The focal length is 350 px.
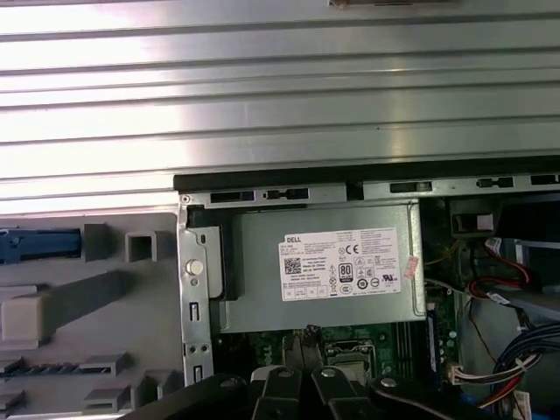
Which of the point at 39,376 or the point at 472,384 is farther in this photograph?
the point at 39,376

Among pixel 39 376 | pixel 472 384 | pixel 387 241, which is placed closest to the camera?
pixel 387 241

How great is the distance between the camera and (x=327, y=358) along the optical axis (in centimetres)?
35.4

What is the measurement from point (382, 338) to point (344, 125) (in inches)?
9.13

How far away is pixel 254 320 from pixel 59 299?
151mm

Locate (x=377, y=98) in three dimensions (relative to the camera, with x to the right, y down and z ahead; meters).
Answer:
(0.110, -0.130, 0.385)

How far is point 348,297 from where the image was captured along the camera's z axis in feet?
0.73

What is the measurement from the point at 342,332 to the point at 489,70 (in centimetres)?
33.6

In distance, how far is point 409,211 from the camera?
22.4 cm

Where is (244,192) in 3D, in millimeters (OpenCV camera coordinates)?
(-21, -13, 214)

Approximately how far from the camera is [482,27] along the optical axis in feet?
1.28

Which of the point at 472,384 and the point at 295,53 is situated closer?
the point at 472,384

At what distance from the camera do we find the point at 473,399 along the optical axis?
333mm

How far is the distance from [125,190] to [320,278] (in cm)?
25.8

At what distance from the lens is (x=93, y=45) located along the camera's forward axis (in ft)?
1.25

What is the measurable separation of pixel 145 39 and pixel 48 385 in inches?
15.22

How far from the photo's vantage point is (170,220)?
1.227 feet

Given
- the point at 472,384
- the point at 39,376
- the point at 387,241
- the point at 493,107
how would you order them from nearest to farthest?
1. the point at 387,241
2. the point at 472,384
3. the point at 39,376
4. the point at 493,107

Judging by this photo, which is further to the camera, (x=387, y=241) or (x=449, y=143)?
(x=449, y=143)

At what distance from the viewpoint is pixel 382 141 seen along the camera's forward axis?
384 mm

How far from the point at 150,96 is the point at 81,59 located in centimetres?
8.8

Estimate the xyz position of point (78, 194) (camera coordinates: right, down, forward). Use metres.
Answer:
(-0.219, -0.022, 0.377)

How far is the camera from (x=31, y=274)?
363 mm
